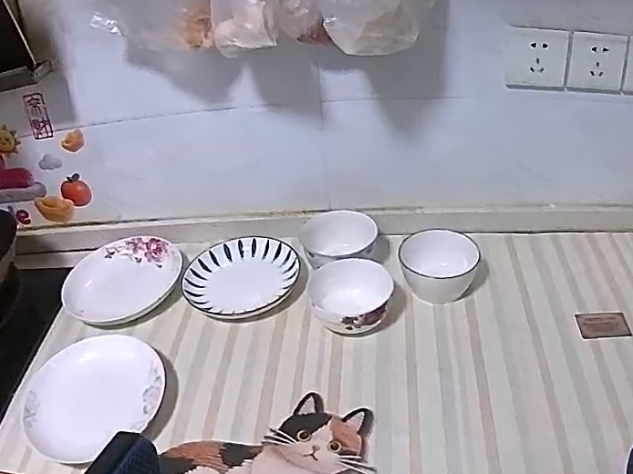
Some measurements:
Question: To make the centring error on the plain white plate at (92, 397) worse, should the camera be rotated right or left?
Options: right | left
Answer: right

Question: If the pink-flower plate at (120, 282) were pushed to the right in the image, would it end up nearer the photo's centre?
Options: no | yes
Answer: yes

